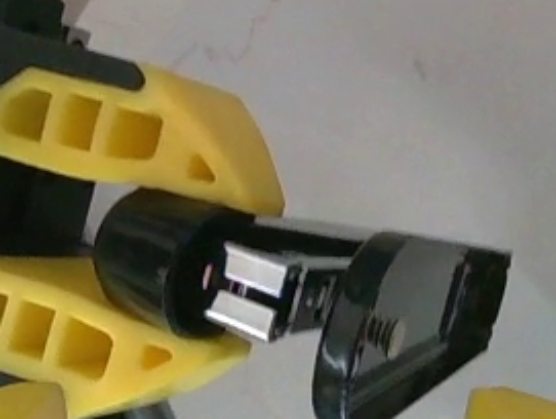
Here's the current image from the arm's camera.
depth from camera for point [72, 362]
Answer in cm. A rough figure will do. 17
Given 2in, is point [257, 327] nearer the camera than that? No
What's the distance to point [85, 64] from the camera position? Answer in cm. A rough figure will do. 16
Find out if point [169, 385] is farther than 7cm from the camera Yes
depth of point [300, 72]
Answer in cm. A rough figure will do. 42
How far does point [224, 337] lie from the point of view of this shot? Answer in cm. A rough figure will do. 16
